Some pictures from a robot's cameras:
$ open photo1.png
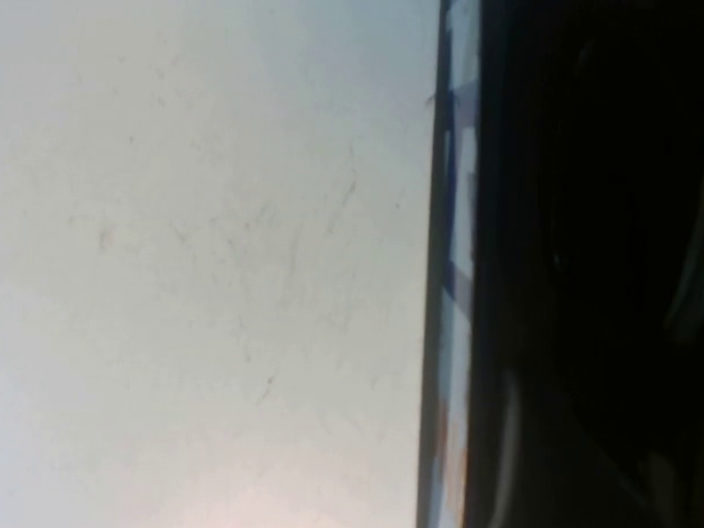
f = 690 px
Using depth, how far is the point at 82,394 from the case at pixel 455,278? 8.6 centimetres
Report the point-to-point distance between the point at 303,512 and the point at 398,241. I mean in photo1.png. 6.6 centimetres
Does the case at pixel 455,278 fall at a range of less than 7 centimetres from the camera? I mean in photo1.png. no
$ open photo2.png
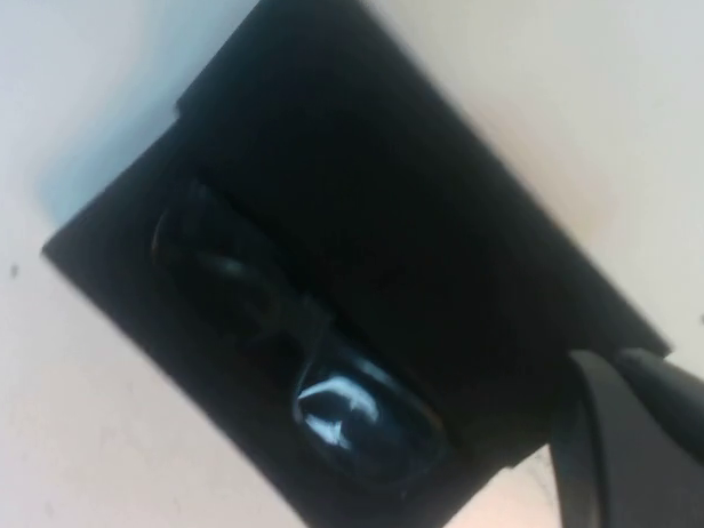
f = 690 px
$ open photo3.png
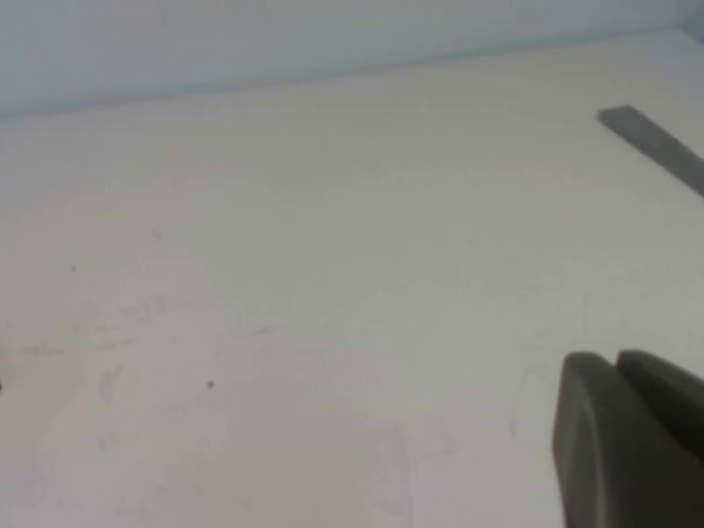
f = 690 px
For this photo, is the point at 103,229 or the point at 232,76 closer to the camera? the point at 103,229
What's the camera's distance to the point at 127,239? 49.8 centimetres
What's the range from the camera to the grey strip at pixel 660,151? 49.9 centimetres
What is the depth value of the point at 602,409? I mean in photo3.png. 9.4 centimetres
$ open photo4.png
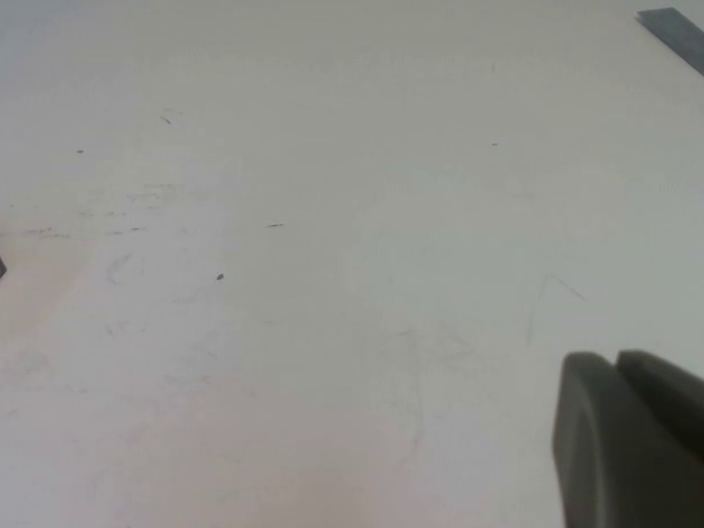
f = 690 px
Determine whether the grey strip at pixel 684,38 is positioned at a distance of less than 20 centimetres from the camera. no
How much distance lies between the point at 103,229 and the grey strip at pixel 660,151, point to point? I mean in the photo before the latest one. 40.9 centimetres
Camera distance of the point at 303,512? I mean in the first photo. 15.7 centimetres
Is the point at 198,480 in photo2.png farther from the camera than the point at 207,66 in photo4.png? no
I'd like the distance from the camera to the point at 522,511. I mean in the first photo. 6.9 centimetres
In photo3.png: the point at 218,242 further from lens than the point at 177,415 yes
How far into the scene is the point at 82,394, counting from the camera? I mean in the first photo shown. 15.2 centimetres
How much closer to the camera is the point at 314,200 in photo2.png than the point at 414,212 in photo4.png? 11.9 centimetres
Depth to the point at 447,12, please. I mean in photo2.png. 27.7 centimetres
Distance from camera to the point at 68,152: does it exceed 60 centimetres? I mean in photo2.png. no
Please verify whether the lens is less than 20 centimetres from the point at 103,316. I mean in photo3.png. no
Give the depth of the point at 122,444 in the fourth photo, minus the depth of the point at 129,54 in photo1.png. 13.2 centimetres
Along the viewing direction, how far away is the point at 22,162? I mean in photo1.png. 14.4 centimetres
